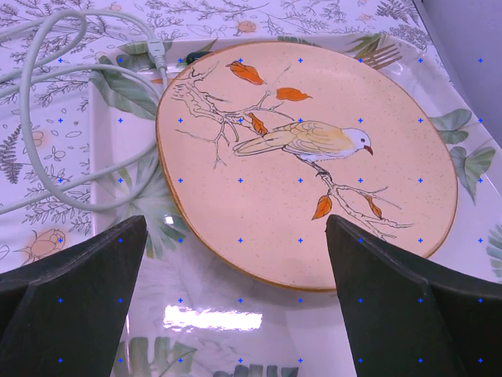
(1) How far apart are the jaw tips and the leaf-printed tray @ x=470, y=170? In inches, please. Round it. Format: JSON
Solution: {"value_in": 9}
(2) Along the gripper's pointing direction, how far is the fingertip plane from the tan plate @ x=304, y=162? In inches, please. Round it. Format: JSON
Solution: {"value_in": 3}
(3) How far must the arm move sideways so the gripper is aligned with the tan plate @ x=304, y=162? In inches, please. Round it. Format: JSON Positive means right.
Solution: {"right_in": 2}
